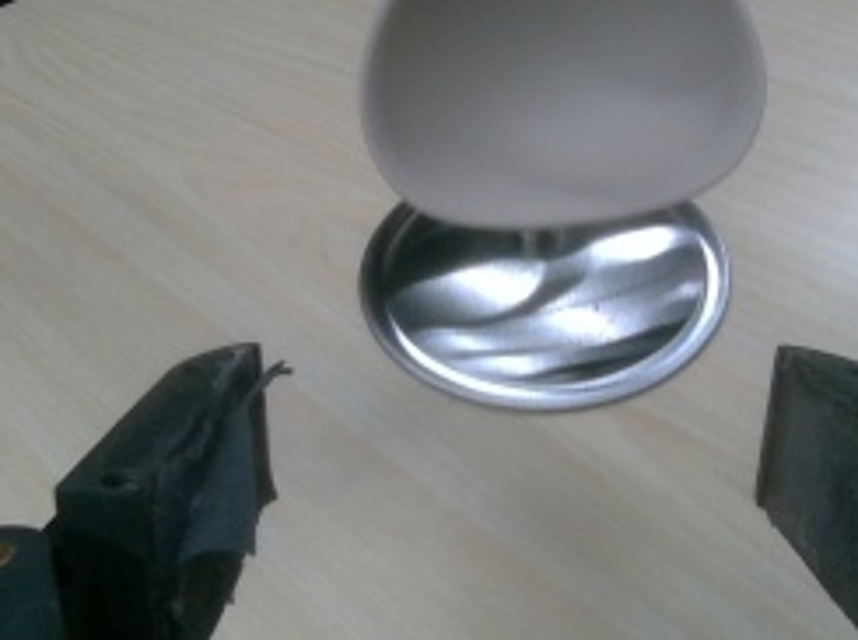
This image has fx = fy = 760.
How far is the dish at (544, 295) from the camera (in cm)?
29.3
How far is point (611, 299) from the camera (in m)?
0.29
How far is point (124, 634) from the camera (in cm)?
6.9
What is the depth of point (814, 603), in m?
0.22
